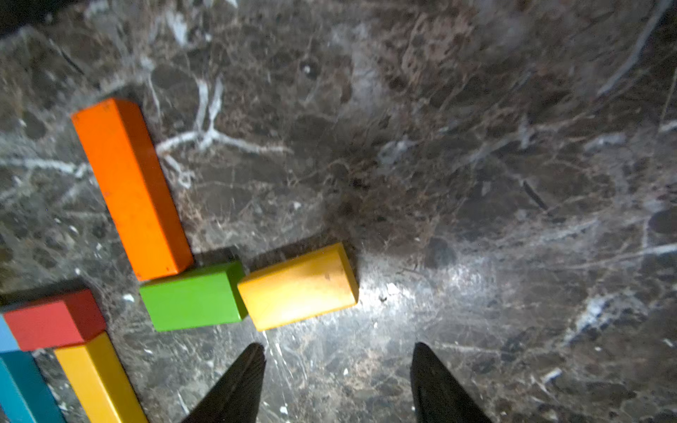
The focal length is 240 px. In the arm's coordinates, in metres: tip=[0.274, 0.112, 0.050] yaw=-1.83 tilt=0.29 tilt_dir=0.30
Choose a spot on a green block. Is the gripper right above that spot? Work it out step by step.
Green block: at (194, 298)
Where the gripper would land: (345, 309)
Offset right in the image ≈ -0.087 m
Offset up in the image ≈ -0.003 m
Image right, in the arm's axes = (cos(yaw), sin(yaw)) = (cos(-1.83), sin(-1.83)) = (-0.256, -0.967)
Image up, in the arm's axes = (-sin(yaw), cos(yaw)) = (0.967, -0.256)
Move = offset right × image right + offset up × image up = -0.087 × (-0.256, -0.967) + (-0.003) × (0.967, -0.256) = (0.019, 0.085) m
Goal = tip + move = (0.274, 0.112) + (0.019, 0.085) = (0.293, 0.197) m
Length of the move = √(0.019² + 0.085²) = 0.087 m
Lined up (within 0.02 m)? 0.087 ≥ 0.02, so no
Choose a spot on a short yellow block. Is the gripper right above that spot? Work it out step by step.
Short yellow block: at (306, 287)
Where the gripper would land: (345, 309)
Offset right in the image ≈ -0.020 m
Offset up in the image ≈ 0.009 m
Image right, in the arm's axes = (cos(yaw), sin(yaw)) = (cos(-1.83), sin(-1.83)) = (-0.256, -0.967)
Image up, in the arm's axes = (-sin(yaw), cos(yaw)) = (0.967, -0.256)
Move = offset right × image right + offset up × image up = -0.020 × (-0.256, -0.967) + 0.009 × (0.967, -0.256) = (0.014, 0.017) m
Goal = tip + move = (0.274, 0.112) + (0.014, 0.017) = (0.288, 0.129) m
Length of the move = √(0.014² + 0.017²) = 0.022 m
Lined up (within 0.02 m)? 0.022 ≥ 0.02, so no
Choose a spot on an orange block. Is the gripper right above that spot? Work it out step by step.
Orange block: at (111, 129)
Where the gripper would land: (345, 309)
Offset right in the image ≈ -0.120 m
Offset up in the image ≈ 0.083 m
Image right, in the arm's axes = (cos(yaw), sin(yaw)) = (cos(-1.83), sin(-1.83)) = (-0.256, -0.967)
Image up, in the arm's axes = (-sin(yaw), cos(yaw)) = (0.967, -0.256)
Move = offset right × image right + offset up × image up = -0.120 × (-0.256, -0.967) + 0.083 × (0.967, -0.256) = (0.111, 0.095) m
Goal = tip + move = (0.274, 0.112) + (0.111, 0.095) = (0.385, 0.207) m
Length of the move = √(0.111² + 0.095²) = 0.146 m
Lined up (within 0.02 m)? 0.146 ≥ 0.02, so no
